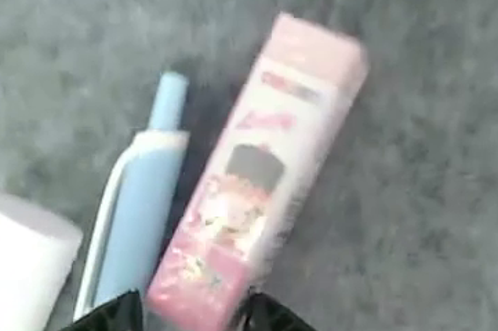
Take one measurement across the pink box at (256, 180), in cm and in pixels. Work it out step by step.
Actual size ≈ 2.0 cm
Endpoints: (209, 157), (301, 202)
Size in the image = sqrt((301 - 209)^2 + (202 - 157)^2) = 102 px
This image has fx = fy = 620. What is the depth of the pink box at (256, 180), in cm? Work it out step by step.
Depth = focal length * actual size / size in the image = 620 * 2.0 / 102 = 12.2 cm
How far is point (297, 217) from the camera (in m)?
0.135
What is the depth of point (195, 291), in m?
0.125
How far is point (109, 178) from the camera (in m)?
0.133
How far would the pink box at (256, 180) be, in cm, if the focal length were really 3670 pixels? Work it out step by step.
Depth = focal length * actual size / size in the image = 3670 * 2.0 / 102 = 72.0 cm
